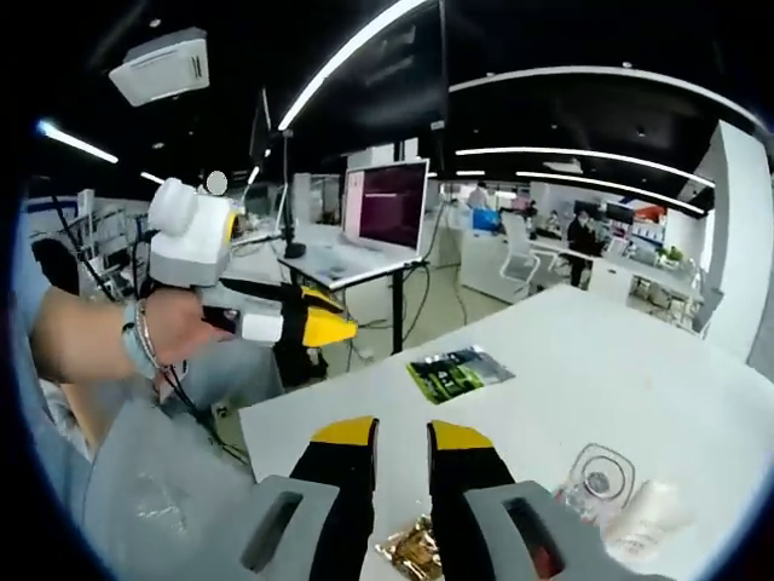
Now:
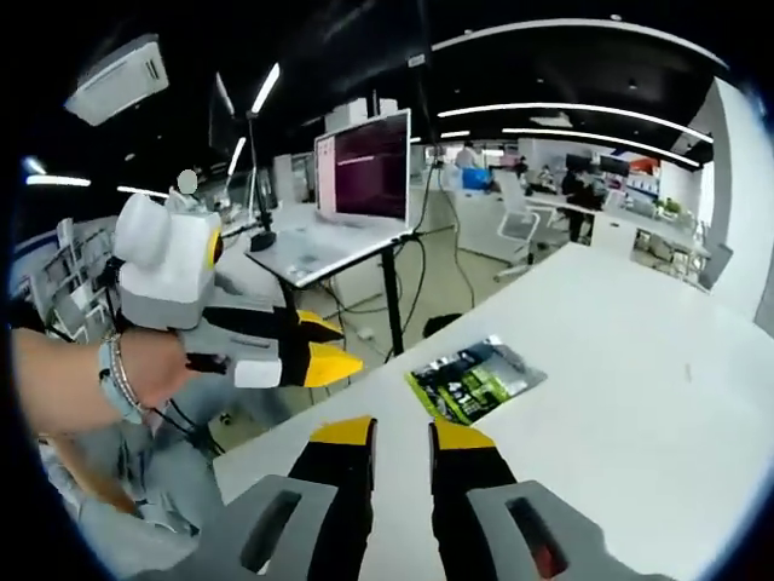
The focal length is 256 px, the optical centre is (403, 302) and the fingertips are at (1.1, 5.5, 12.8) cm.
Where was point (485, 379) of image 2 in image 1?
[467, 372]
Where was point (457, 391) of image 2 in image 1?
[444, 378]
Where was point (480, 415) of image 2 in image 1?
[458, 394]
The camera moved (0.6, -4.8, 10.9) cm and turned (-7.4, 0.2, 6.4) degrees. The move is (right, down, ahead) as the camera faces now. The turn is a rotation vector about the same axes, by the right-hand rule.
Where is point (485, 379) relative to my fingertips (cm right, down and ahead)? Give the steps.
Same point in image 1: (467, 372)
Lens distortion: small
With the camera's turn undone = (467, 372) rotated by (7.4, -0.2, -6.4) degrees = (470, 330)
Parallax in y = 330 − 379 = -49 px
Pixels from centre = 330 − 302 = 28 px
Depth = (focal length × move down − pixels from centre × move ahead) ÷ parallax = (256 × (-4.8) − 28 × 10.9) ÷ (-49) = (-1228.8 − 305.2) ÷ (-49) = -1534 ÷ (-49) = 31.3 cm
Right of the camera ≈ 10.8 cm
Down from the camera ≈ 10.0 cm
From the fingertips = (right, down, depth) − fingertips = (10.8, 10.0, 31.3) − (1.1, 5.5, 12.8) = (9.7, 4.5, 18.5) cm
Would closing now pinch that exact spot? no
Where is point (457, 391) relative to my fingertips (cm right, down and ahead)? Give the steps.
Same point in image 1: (444, 378)
Lens distortion: small
With the camera's turn undone = (444, 378) rotated by (7.4, -0.2, -6.4) degrees = (448, 338)
Parallax in y = 338 − 391 = -53 px
Pixels from centre = 338 − 302 = 36 px
Depth = (focal length × move down − pixels from centre × move ahead) ÷ parallax = (256 × (-4.8) − 36 × 10.9) ÷ (-53) = (-1228.8 − 392.4) ÷ (-53) = -1621.2 ÷ (-53) = 30.6 cm
Right of the camera ≈ 6.9 cm
Down from the camera ≈ 11.2 cm
From the fingertips = (right, down, depth) − fingertips = (6.9, 11.2, 30.6) − (1.1, 5.5, 12.8) = (5.8, 5.7, 17.8) cm
Would closing now pinch that exact spot? no
